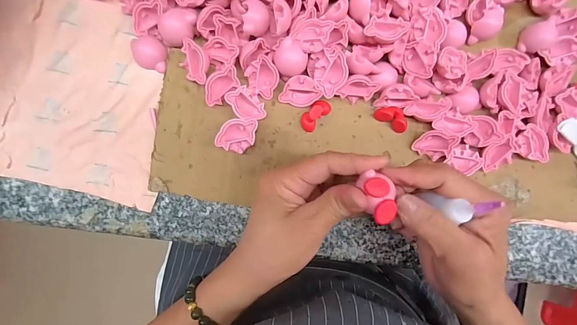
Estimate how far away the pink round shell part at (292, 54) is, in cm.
26.0
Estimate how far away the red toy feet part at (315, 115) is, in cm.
27.3
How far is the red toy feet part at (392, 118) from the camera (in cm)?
27.9
